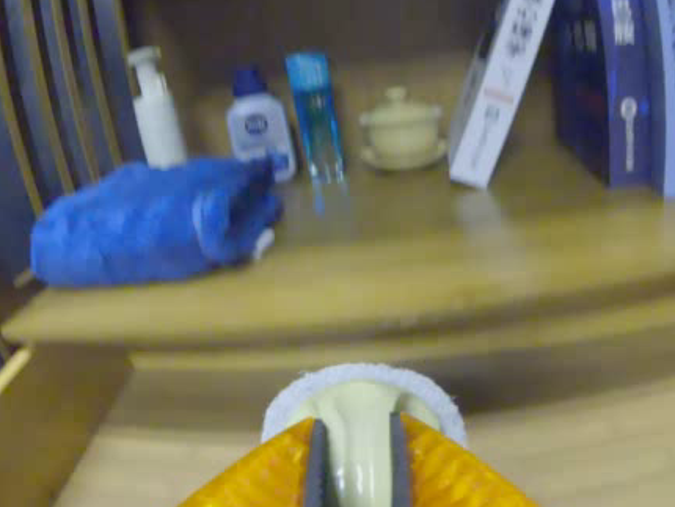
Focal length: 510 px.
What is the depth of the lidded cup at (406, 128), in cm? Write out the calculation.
Actual size ~ 7.5 cm
Edge pixels: (360, 128), (441, 128)
Size in pixels = 441 - 360 = 81 px
Distance from the camera = focal length * actual size / size in pixels = 510 * 7.5 / 81 = 47.2 cm
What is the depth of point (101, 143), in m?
0.44
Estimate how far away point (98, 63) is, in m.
0.44
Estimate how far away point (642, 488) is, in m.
0.23
